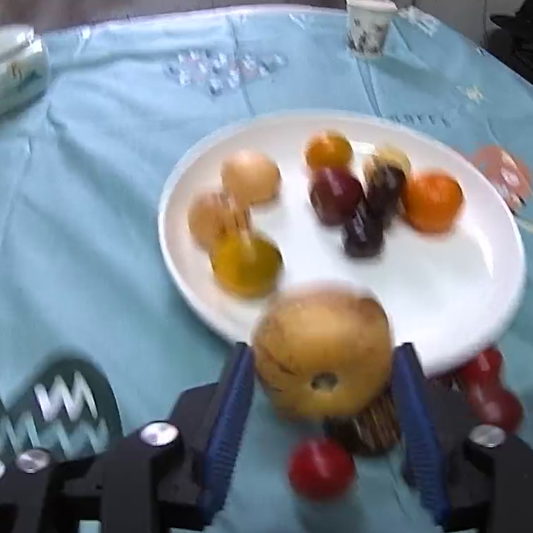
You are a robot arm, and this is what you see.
Q: Trimming a strip off just one side edge, which side, right or left, would you crop to cut out the tan round fruit at column 249, row 175 but keep the paper cup?
A: Left.
Q: Is the white plate at column 448, row 292 less or more of a hazard to an arm working on the left side of the view than to one on the right?
A: Less.
Q: If the tan round fruit at column 249, row 175 and the paper cup swapped places, which way would the paper cup have to move across the image, left or right?
A: Left.
Q: If I poke the white plate at column 448, row 292 on its right side, will it slide toward the centre of the photo?
A: Yes.
